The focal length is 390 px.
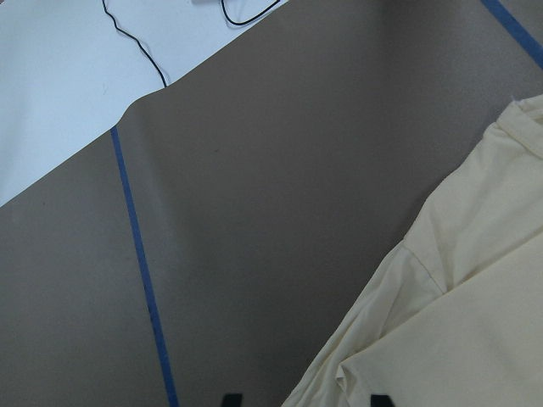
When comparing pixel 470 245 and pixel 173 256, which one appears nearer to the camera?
pixel 470 245

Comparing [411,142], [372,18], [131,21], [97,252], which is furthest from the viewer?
[131,21]

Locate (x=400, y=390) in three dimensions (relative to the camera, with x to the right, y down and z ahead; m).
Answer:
(0.090, 0.133, 0.277)

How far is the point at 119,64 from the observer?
0.69 meters

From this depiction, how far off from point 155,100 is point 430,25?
1.006 feet

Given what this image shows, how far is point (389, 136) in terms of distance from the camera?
333 millimetres

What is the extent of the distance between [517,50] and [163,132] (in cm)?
35.0

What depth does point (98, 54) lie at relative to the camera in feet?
2.36

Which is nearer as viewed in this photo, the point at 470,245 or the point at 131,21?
the point at 470,245

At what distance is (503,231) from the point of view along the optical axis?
278mm

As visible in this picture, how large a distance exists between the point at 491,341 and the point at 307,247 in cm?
14.9

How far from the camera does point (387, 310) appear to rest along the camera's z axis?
296 mm

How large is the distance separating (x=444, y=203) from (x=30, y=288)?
0.47 metres

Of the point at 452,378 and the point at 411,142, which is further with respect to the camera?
the point at 411,142

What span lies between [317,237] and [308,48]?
193 millimetres

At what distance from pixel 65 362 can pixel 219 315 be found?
0.20 meters

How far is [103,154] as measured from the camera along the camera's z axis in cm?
48.2

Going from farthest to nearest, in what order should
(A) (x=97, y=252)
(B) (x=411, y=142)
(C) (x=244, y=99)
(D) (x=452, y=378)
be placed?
1. (A) (x=97, y=252)
2. (C) (x=244, y=99)
3. (B) (x=411, y=142)
4. (D) (x=452, y=378)

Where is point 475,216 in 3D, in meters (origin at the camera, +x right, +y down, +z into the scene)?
(0.149, 0.011, 0.287)

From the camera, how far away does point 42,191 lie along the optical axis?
1.689ft

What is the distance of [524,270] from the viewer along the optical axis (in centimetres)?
26.3

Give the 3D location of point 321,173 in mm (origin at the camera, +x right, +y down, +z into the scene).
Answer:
(43, -26, 350)

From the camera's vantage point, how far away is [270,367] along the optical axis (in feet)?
1.06
